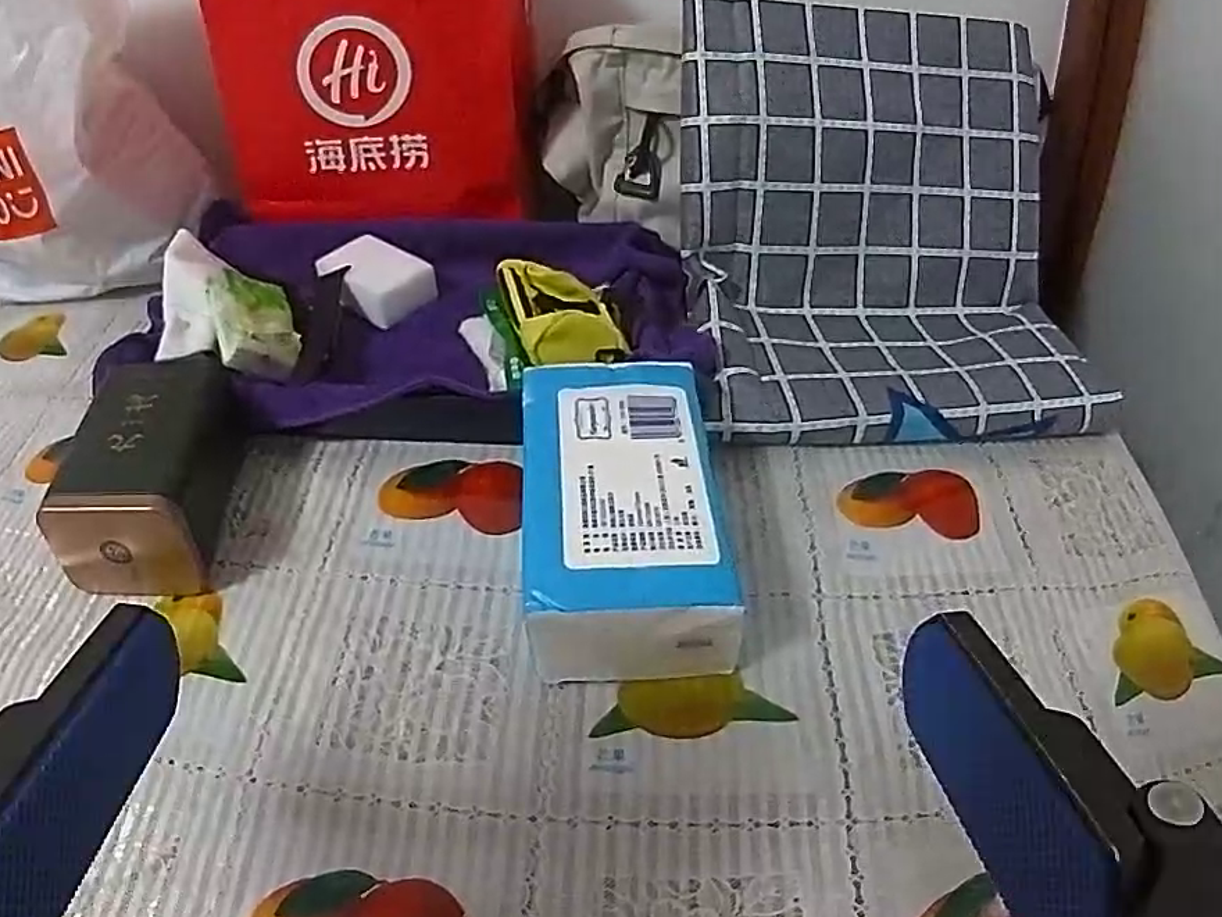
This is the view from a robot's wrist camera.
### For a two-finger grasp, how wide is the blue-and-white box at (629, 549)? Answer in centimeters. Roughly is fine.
9 centimeters or so.

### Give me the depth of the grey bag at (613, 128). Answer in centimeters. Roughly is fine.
Depth: 61 centimeters.

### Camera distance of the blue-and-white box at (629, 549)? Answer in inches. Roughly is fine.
The blue-and-white box at (629, 549) sits about 14 inches away.

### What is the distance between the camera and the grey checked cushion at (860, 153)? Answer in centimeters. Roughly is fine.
53 centimeters from the camera.

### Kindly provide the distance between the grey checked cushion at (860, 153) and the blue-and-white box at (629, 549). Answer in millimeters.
Looks like 338 millimeters.

